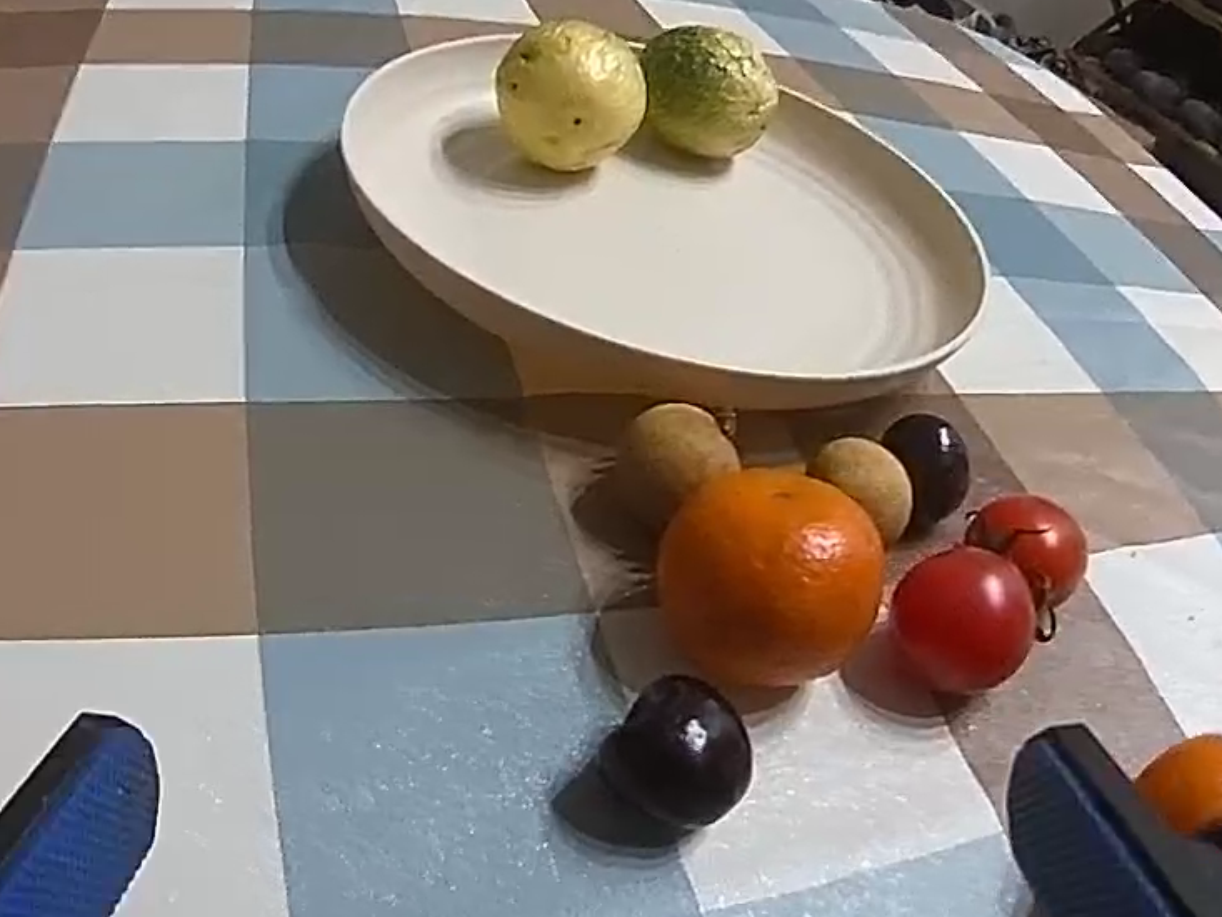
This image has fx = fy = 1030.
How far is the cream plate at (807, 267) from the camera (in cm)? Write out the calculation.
Physical size ~ 21.2 cm
Opposite edges: (349, 177), (981, 302)
Size in pixels = sqrt((981 - 349)**2 + (302 - 177)**2) = 644 px
Depth = focal length * physical size / size in pixels = 1030 * 21.2 / 644 = 33.9 cm
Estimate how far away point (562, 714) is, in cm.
20.4
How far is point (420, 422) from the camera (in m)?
0.26
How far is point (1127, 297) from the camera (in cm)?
41.9
